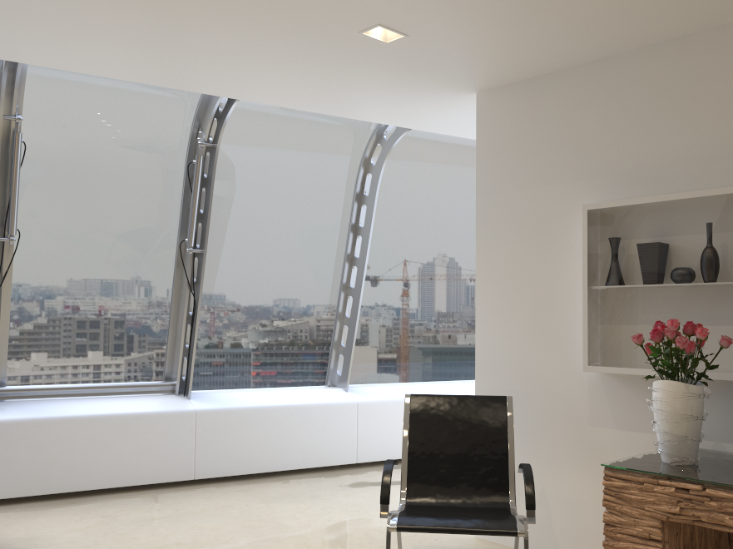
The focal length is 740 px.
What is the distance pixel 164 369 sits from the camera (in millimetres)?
6519

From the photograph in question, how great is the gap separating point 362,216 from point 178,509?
3122mm

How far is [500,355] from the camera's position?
4.64 m

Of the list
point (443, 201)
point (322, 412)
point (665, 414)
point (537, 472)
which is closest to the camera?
point (665, 414)

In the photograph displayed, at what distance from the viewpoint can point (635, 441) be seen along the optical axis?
395 cm

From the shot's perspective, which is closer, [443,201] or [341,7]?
[341,7]

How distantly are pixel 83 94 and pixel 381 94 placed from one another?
2.30 metres

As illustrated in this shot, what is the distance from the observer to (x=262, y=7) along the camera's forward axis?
3636mm

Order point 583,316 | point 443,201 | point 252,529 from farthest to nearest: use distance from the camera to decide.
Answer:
point 443,201 → point 252,529 → point 583,316

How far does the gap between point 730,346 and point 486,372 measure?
1611mm

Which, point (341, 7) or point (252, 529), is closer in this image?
point (341, 7)

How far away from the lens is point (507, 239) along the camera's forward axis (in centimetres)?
464

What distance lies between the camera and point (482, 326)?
4758 millimetres

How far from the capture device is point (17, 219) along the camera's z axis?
17.8 ft

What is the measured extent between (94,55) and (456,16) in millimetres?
2119

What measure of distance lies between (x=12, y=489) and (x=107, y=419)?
2.65ft

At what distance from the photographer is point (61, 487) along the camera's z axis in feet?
18.5

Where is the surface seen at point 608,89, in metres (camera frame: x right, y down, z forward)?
(1.38, -1.05, 4.18)

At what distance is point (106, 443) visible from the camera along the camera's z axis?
581 cm

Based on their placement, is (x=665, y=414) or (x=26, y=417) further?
(x=26, y=417)

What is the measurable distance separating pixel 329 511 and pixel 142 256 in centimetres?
260

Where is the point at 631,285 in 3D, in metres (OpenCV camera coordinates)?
(1.39, 0.06, 3.83)

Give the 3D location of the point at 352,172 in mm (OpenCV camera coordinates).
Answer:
(-131, -952, 6918)
